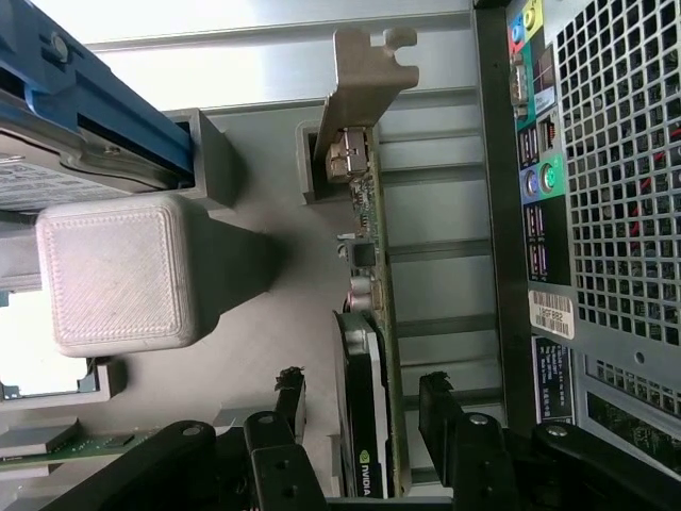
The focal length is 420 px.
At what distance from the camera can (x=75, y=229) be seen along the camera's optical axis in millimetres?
74

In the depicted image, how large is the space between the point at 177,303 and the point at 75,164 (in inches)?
3.00

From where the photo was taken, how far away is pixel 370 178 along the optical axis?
0.442 feet

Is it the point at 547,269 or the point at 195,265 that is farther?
the point at 547,269

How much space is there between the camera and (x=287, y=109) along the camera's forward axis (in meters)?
0.217

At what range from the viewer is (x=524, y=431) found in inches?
8.12

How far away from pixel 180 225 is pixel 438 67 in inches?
7.36

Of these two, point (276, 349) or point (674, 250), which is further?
point (276, 349)

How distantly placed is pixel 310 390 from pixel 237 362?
1.57 inches

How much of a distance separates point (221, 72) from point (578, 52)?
16.4 centimetres

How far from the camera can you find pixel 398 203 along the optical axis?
0.220 metres

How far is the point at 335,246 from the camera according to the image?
215mm

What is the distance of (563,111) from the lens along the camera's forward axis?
160 mm

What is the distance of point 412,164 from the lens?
0.719ft

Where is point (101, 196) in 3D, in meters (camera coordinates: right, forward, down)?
(-0.099, 0.173, -0.027)

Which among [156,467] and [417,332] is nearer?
[156,467]

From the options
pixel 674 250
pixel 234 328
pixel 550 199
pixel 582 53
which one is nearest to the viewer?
pixel 674 250

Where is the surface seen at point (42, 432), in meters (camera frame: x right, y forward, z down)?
(-0.145, 0.201, 0.084)

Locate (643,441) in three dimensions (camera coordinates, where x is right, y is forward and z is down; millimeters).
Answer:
(113, 154, 67)

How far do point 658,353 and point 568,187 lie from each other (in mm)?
68

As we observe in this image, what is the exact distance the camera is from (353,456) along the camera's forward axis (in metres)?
0.141

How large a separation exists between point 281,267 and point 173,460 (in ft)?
0.439

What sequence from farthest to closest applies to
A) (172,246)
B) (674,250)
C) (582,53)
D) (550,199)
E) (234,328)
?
(234,328)
(550,199)
(582,53)
(674,250)
(172,246)
